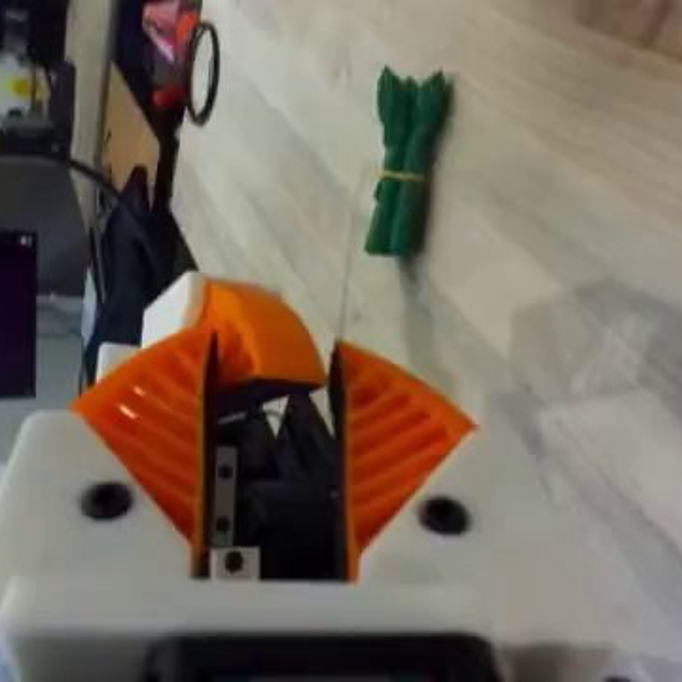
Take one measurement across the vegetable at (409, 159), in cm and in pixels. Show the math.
Real size ≈ 9.4 cm
Edges: (401, 258), (416, 79)
Size in pixels = √((416 − 401)² + (258 − 79)²) = 180 px
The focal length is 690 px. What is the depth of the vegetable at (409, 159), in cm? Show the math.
Distance = focal length × real size ÷ size in pixels = 690 × 9.4 ÷ 180 = 36.0 cm
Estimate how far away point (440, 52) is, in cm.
36.7
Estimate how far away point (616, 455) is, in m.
0.265
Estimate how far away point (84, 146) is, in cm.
224.4
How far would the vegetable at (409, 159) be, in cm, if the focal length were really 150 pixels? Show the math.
Distance = focal length × real size ÷ size in pixels = 150 × 9.4 ÷ 180 = 7.8 cm
